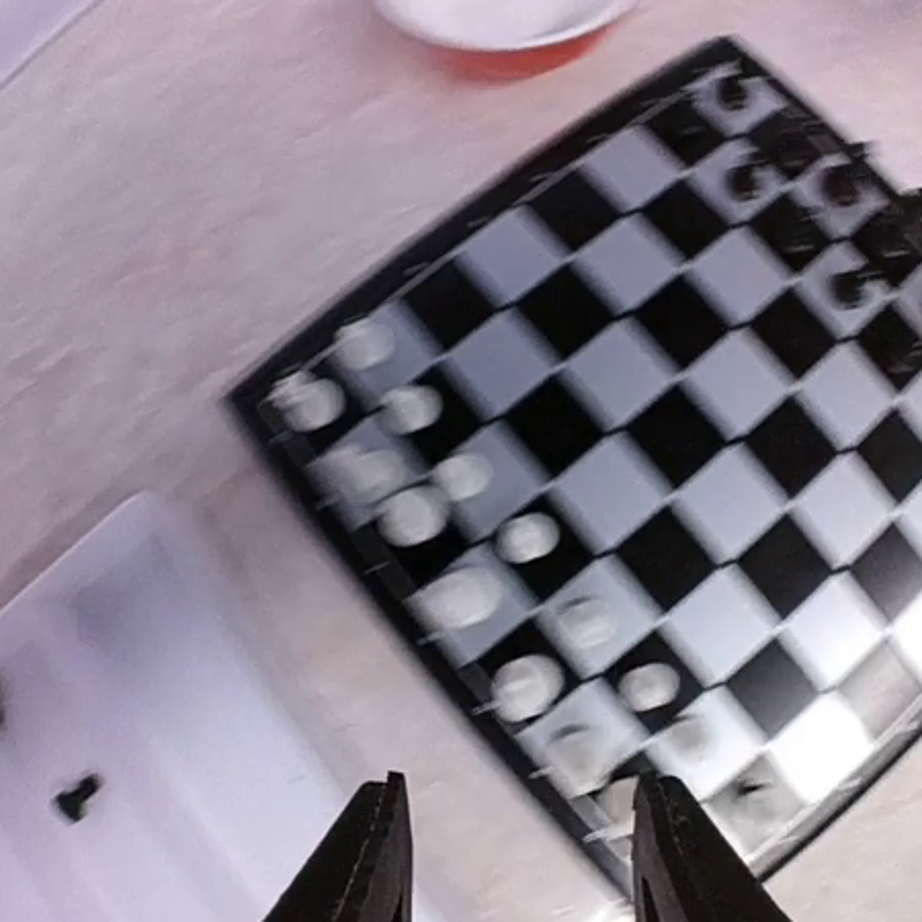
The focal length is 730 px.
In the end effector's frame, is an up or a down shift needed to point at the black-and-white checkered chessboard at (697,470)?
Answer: In the gripper's own frame, pointing straight at the black-and-white checkered chessboard at (697,470) requires the gripper to move down.
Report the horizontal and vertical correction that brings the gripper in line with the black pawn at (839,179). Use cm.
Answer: 14.1 cm right and 7.2 cm up to line up with the black pawn at (839,179).
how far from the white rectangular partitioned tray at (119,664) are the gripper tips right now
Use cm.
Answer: 24.9 cm from the fingertips.
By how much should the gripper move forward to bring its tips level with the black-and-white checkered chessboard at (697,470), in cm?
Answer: The black-and-white checkered chessboard is 16.7 cm ahead.
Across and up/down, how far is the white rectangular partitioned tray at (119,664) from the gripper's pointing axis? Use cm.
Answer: The in-plane displacement from the gripper axis to the white rectangular partitioned tray at (119,664) amounts to 16.9 cm left and 11.5 cm down.
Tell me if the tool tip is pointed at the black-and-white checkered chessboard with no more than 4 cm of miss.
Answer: No.
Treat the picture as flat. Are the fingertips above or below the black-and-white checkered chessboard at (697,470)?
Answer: In the picture, the fingertips are below the black-and-white checkered chessboard at (697,470).
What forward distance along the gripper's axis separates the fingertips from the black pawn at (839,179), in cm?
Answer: It's 23.5 cm.
